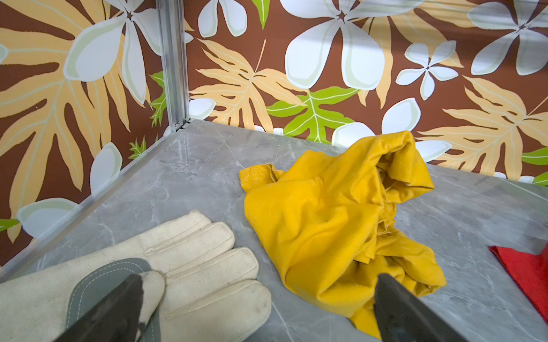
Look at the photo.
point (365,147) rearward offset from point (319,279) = 5 centimetres
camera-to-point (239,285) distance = 22 centimetres
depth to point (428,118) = 48 centimetres
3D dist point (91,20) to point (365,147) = 38 centimetres
